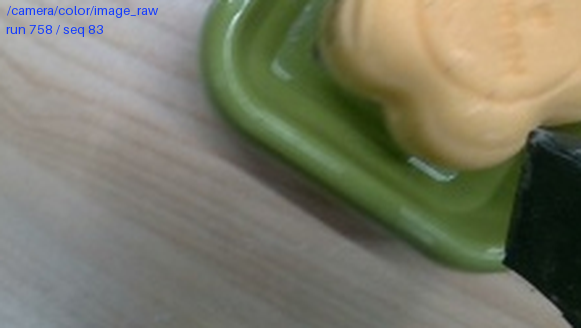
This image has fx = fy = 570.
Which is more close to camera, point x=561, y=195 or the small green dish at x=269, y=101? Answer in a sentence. Pretty sure it's point x=561, y=195.
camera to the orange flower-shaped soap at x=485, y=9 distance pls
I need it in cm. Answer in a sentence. It's 11.8 centimetres away.
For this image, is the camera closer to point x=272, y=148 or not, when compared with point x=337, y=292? Yes.
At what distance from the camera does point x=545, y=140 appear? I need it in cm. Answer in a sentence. The depth is 9.0 centimetres.
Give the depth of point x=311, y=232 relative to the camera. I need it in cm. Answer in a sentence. It's 16.3 centimetres away.
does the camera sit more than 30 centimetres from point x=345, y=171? No.
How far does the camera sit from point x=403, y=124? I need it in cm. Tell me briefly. Approximately 12.7 centimetres.
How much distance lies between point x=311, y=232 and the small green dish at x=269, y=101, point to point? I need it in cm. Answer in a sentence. It's about 5.2 centimetres.
